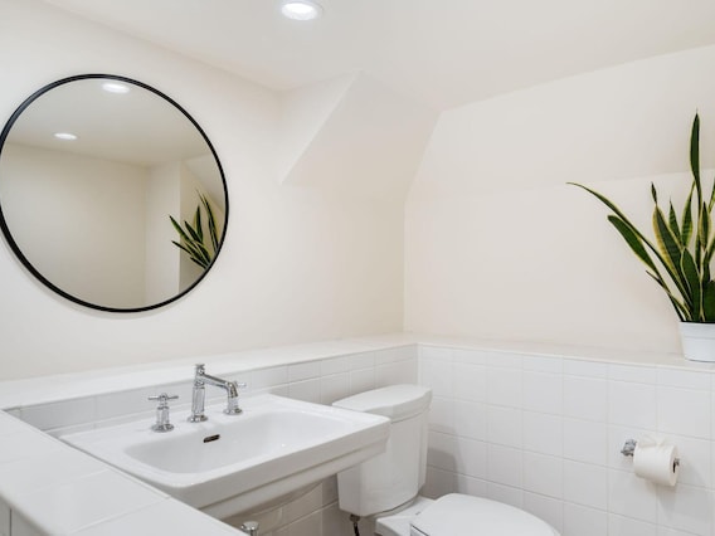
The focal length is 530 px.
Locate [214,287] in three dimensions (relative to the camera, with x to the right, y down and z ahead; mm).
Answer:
(-569, 78, 2127)

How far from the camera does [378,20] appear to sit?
5.60ft

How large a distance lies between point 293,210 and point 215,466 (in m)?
1.24

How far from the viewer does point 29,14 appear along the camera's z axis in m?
1.66

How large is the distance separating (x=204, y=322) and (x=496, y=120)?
1.55 meters

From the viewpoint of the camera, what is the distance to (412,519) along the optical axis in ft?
6.34

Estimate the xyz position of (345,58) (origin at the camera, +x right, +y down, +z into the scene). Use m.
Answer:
(-0.04, -0.79, 2.00)

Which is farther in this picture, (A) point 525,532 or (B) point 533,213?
(B) point 533,213

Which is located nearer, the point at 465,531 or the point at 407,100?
the point at 465,531

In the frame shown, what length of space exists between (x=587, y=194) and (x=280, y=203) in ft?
4.51

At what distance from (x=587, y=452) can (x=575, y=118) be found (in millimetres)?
1349

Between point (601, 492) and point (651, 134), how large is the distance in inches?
55.4

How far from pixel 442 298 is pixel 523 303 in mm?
460

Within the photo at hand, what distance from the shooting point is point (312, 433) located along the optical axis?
5.32ft

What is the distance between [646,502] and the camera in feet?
6.08

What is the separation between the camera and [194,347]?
205cm

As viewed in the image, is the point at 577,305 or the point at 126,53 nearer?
the point at 126,53

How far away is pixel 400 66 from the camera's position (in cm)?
205

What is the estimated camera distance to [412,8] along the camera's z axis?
1626 mm

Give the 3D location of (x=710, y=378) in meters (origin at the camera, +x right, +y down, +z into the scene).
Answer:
(1.18, 0.37, 1.73)

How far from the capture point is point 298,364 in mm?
1972
